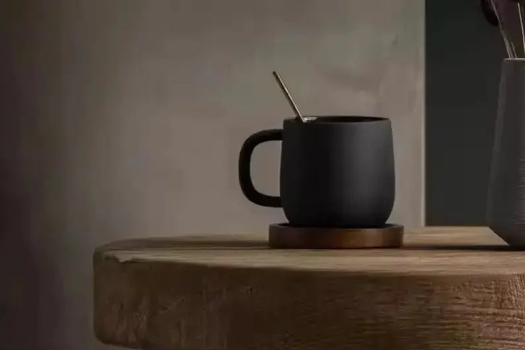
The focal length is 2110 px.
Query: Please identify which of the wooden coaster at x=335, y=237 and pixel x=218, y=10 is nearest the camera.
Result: Going with the wooden coaster at x=335, y=237.
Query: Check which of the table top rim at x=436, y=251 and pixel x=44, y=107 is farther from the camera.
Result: Pixel x=44, y=107 is the more distant one.
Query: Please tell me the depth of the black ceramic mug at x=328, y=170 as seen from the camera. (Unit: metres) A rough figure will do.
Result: It's about 1.65 m away.
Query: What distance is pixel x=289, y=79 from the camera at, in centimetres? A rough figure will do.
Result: The depth is 209 cm.
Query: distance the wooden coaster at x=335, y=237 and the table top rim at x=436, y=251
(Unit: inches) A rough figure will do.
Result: I'd say 3 in.
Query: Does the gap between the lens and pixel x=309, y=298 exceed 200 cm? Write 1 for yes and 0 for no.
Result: 0
